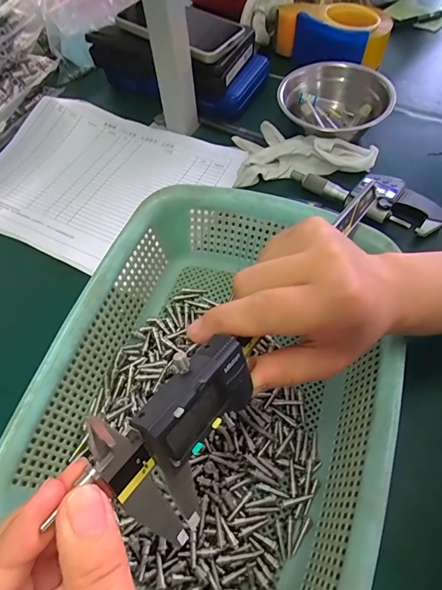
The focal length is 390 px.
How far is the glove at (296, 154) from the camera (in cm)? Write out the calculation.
Opposite edges: (239, 168), (378, 150)
Actual size: about 16.8 cm
Apparent size = sqrt((378 - 239)^2 + (168 - 150)^2) = 140 px
Distance from the camera = focal length * actual size / apparent size = 390 * 16.8 / 140 = 46.8 cm
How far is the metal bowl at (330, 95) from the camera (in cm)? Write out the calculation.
Opposite edges: (277, 89), (393, 110)
Actual size: about 14.3 cm
Apparent size = sqrt((393 - 277)^2 + (110 - 89)^2) = 118 px
Distance from the camera = focal length * actual size / apparent size = 390 * 14.3 / 118 = 47.3 cm
